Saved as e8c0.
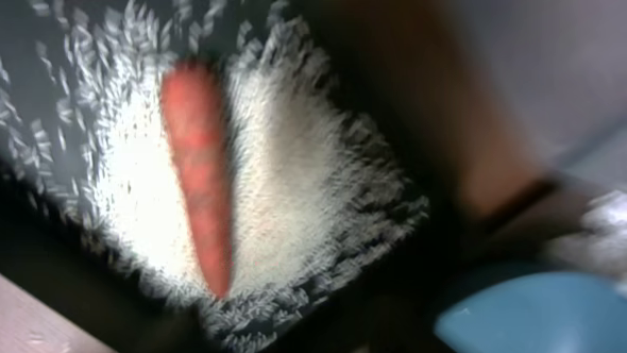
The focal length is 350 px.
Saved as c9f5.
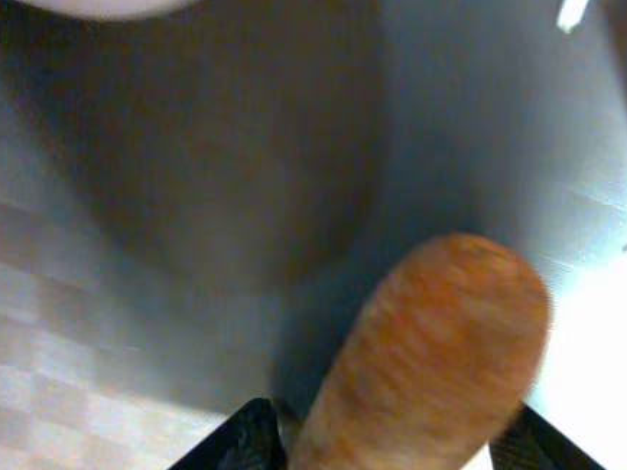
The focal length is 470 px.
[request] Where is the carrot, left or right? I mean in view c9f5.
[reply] right
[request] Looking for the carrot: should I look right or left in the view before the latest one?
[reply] left
